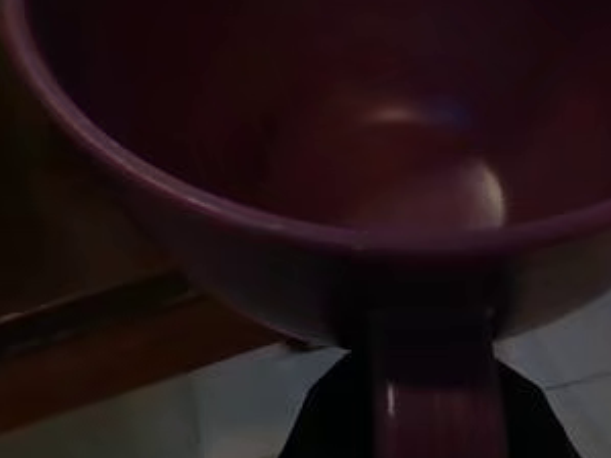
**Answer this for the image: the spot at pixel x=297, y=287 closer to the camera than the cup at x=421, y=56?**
Yes

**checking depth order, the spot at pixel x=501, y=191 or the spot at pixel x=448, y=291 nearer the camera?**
The spot at pixel x=448, y=291

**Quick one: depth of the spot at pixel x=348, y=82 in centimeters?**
Approximately 16.0 cm

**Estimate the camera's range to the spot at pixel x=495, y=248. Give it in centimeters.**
Approximately 6.8 cm

